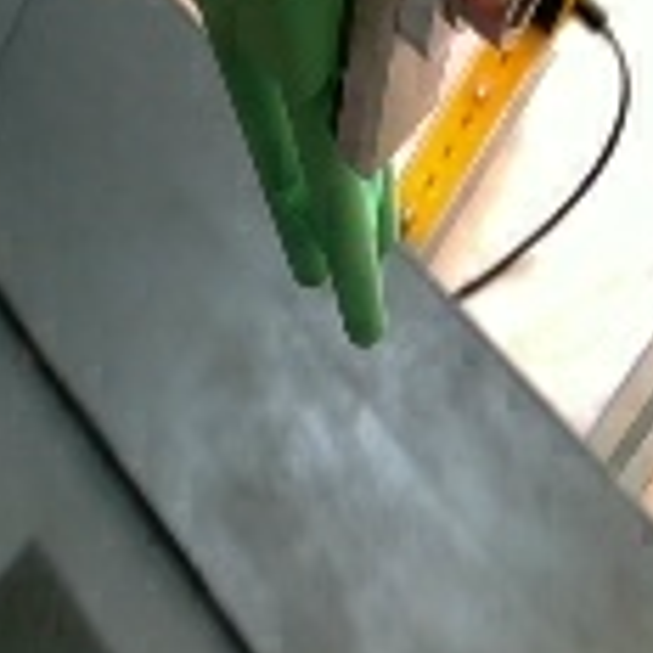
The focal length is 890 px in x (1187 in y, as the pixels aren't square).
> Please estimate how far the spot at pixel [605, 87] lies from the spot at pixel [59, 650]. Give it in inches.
It comes to 17.9 inches.
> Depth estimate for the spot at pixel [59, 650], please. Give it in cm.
Estimated at 33.2 centimetres.
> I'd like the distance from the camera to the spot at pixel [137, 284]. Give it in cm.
Approximately 51.4 centimetres.
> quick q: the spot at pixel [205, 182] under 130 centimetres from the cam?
Yes.
